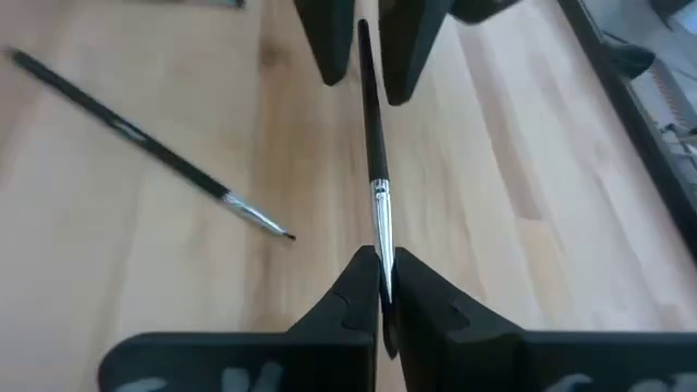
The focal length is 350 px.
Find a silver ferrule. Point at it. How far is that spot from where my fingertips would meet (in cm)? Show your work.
Where the fingertips would meet: pixel (383, 258), depth ≈ 10.9 cm
Silver ferrule: pixel (231, 200), depth ≈ 15.6 cm
Ahead = object depth - fingertip depth = 15.6 - 10.9 = 4.7 cm
Right of the fingertips ≈ -6.3 cm
Down from the fingertips ≈ -1.7 cm
Total distance = sqrt(ahead^2 + right^2 + down^2) = sqrt(4.7^2 + (-6.3)^2 + (-1.7)^2) = 8.0 cm
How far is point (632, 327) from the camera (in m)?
0.24
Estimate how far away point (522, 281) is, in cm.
21.3
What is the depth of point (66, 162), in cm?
13.4
